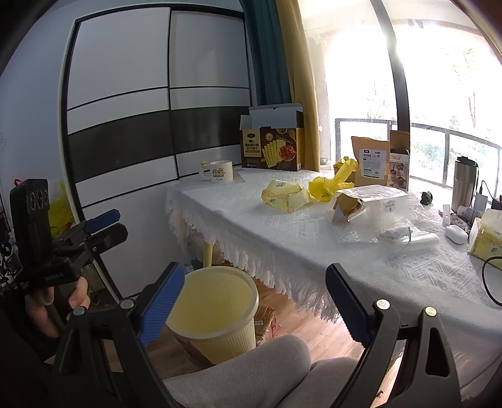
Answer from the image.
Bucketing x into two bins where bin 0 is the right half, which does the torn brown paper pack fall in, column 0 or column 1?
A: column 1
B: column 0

B

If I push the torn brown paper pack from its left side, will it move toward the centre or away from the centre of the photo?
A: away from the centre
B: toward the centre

A

